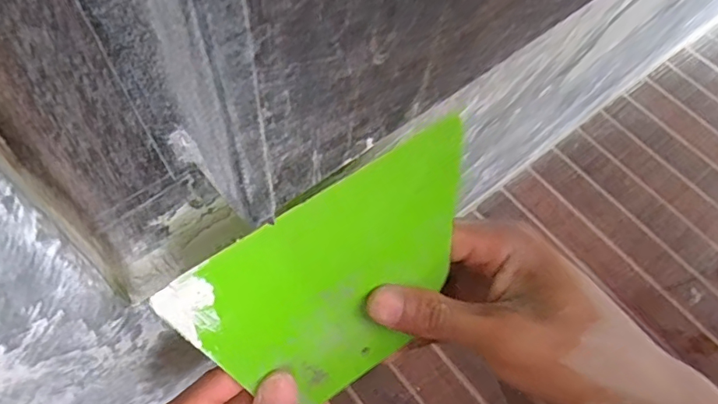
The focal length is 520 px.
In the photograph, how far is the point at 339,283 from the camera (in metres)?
0.198

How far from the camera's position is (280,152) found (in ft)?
0.436

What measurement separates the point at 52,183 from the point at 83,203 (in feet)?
0.050

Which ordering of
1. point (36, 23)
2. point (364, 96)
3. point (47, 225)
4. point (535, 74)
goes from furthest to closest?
point (535, 74) > point (364, 96) > point (47, 225) > point (36, 23)

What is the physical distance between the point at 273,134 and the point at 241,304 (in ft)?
0.237

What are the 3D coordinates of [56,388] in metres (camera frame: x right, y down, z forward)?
(-0.116, 0.071, 0.185)

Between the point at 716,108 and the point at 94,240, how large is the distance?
0.673 metres

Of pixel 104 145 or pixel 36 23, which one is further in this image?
pixel 104 145

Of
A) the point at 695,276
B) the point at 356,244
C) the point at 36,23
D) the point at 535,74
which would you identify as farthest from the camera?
the point at 695,276

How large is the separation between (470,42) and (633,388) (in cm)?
14.7

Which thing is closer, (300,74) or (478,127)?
(300,74)

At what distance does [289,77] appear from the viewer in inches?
4.50

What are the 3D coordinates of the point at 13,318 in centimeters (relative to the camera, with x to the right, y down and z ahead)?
(-9.7, 3.3, 13.5)

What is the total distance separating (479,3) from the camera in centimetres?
14.9

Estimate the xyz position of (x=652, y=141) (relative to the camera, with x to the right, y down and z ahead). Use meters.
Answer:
(0.308, -0.063, 0.578)

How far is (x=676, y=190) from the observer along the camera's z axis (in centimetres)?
54.7

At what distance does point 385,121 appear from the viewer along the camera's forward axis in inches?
6.34

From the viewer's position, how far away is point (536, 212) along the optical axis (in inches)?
20.17

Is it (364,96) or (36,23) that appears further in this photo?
(364,96)

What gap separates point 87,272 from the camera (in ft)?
0.473

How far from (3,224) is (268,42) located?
71mm

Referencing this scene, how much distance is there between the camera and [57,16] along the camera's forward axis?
99 millimetres

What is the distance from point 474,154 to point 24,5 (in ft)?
0.979
